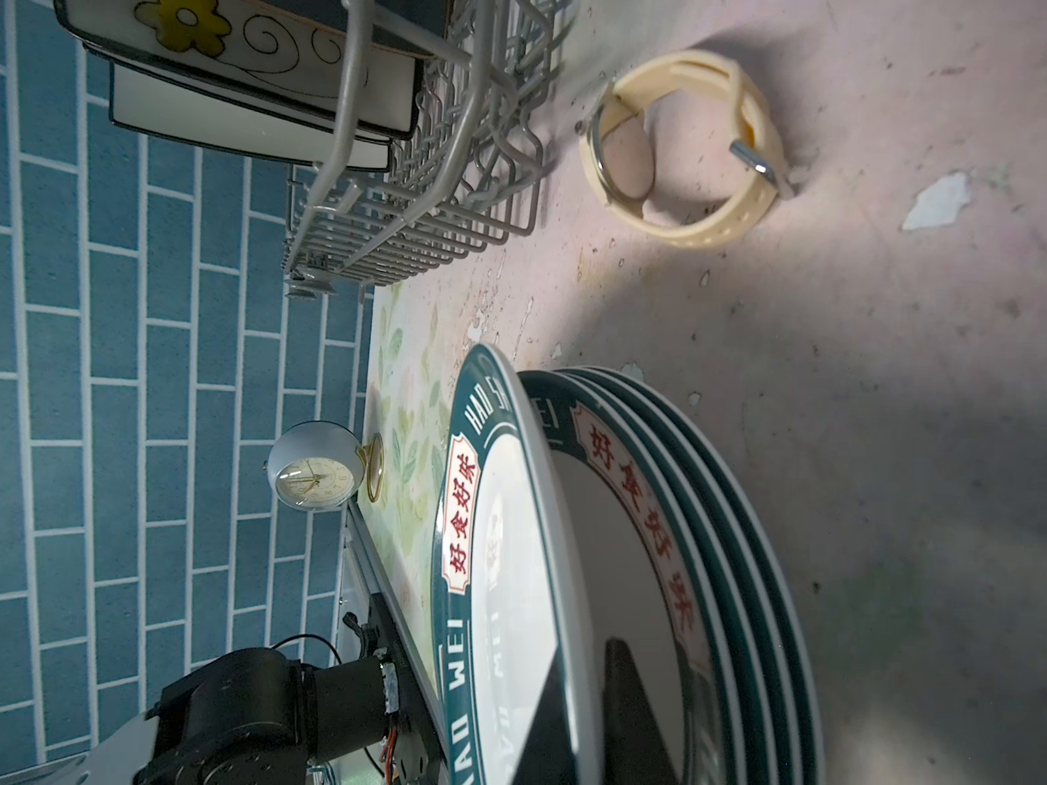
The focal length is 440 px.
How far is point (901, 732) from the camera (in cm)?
9.5
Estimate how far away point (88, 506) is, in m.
0.472
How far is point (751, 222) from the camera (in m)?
0.122
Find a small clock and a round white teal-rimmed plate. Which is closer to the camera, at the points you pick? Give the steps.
Small clock: at (317, 464), depth ≈ 45.4 cm
Round white teal-rimmed plate: at (775, 734), depth ≈ 8.4 cm
Depths: 8.4 < 45.4
Closer: round white teal-rimmed plate
